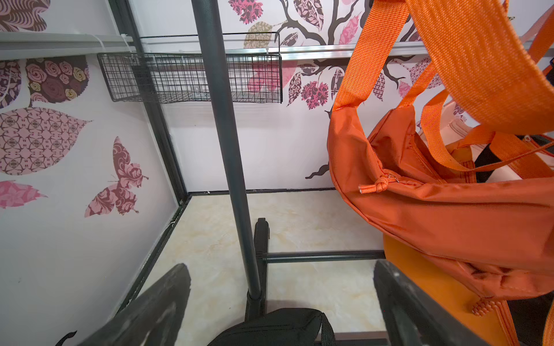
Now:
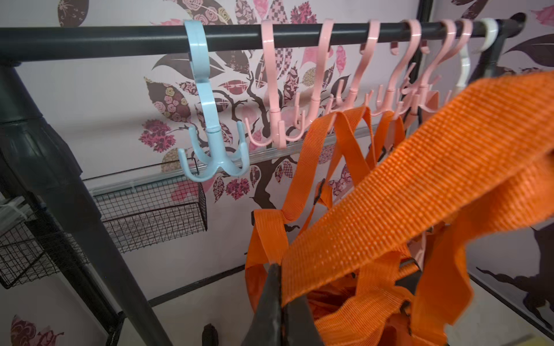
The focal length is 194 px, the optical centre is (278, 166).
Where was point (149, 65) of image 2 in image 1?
out of view
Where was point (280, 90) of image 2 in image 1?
out of view
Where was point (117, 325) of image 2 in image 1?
[186, 201]
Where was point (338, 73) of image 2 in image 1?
out of view
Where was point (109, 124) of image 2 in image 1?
out of view
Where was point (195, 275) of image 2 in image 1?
[254, 182]
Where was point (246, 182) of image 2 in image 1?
[325, 88]
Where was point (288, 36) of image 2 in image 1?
out of view
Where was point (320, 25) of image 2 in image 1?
out of view
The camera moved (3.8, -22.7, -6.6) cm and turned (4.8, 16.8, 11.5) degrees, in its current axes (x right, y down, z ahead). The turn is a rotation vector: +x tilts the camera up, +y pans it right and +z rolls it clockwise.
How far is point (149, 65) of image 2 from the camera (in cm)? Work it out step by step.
Match in image 1: out of view, so can't triangulate
Depth by eye: about 45.2 cm
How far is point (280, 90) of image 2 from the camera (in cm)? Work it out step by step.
Match in image 1: out of view, so can't triangulate
Depth by eye: about 60.6 cm
